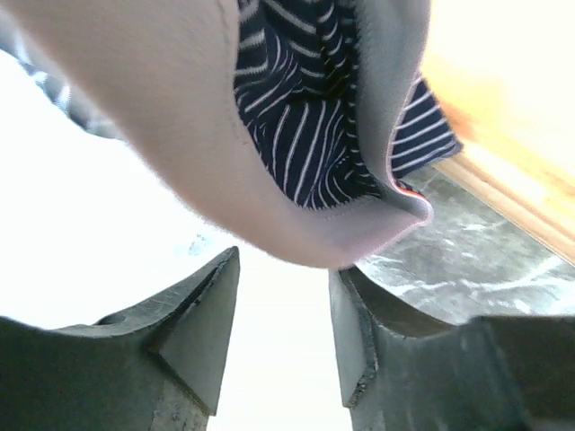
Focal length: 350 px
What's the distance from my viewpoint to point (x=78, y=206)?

about 286 mm

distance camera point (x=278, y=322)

about 233 mm

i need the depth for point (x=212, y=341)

about 106 mm

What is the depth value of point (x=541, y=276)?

about 196 mm

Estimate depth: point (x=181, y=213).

about 260 mm

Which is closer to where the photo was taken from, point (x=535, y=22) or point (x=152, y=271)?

point (x=535, y=22)

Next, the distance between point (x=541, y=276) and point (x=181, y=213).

about 234 mm

